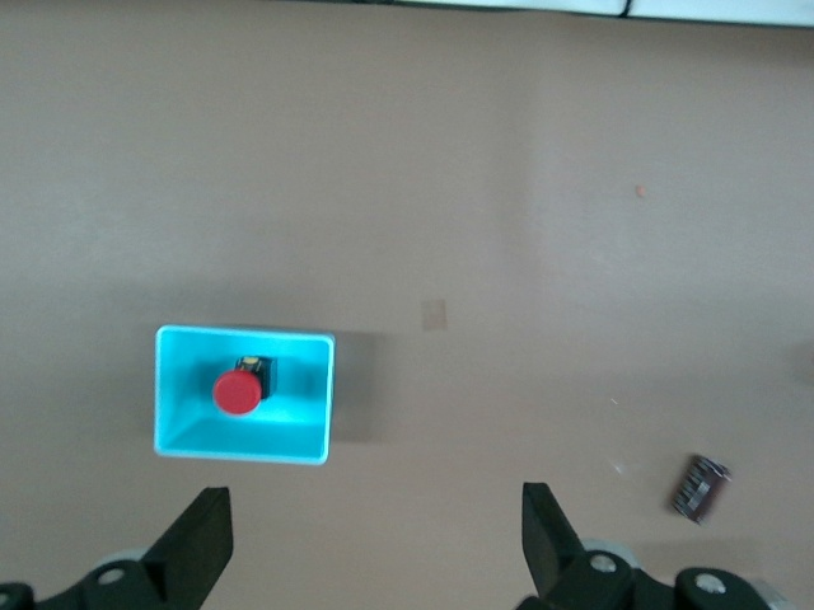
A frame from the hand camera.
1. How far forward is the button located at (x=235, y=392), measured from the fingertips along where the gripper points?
approx. 23.2 cm
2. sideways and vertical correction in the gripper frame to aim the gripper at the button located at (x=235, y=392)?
left 13.2 cm; down 2.4 cm
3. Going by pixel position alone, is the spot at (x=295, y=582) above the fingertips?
no
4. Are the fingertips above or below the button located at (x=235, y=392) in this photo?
below
